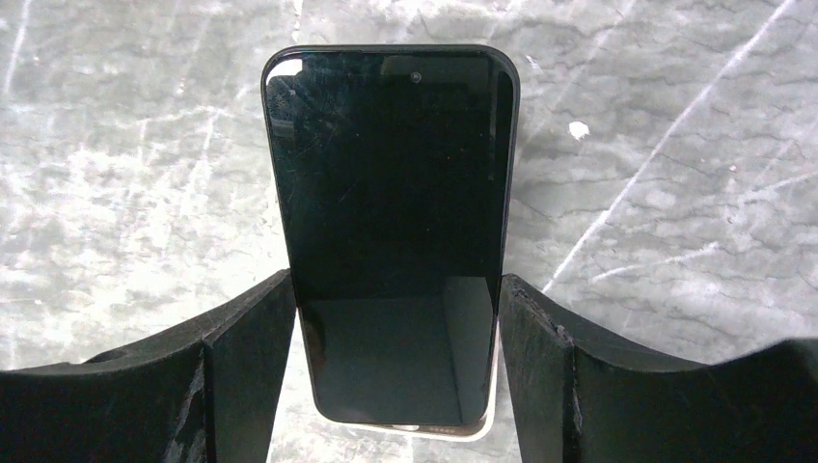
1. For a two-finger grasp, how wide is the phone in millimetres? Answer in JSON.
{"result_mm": 70}
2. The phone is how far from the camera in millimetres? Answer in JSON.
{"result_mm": 116}
